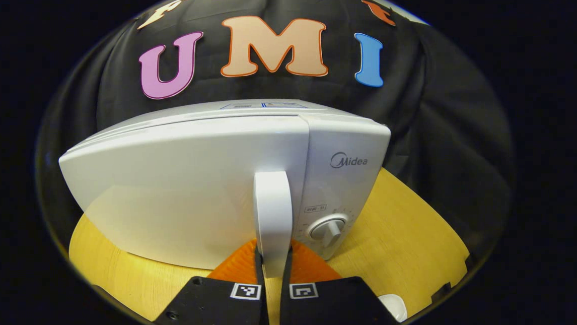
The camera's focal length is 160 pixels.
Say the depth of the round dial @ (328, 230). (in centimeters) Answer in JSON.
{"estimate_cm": 13.9}
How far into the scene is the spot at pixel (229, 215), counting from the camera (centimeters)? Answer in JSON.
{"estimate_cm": 11.6}
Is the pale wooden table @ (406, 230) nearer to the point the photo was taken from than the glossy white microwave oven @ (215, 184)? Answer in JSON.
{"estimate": false}
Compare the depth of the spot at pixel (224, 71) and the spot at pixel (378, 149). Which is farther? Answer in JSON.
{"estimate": "spot at pixel (224, 71)"}
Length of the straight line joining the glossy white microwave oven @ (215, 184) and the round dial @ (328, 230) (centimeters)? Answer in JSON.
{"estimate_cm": 11.2}
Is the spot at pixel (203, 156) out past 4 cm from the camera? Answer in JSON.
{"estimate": true}
